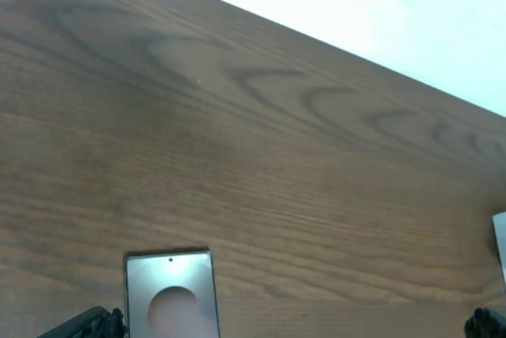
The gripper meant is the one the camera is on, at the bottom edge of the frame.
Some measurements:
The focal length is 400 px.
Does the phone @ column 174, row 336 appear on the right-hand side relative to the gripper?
No.
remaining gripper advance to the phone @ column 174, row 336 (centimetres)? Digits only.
18
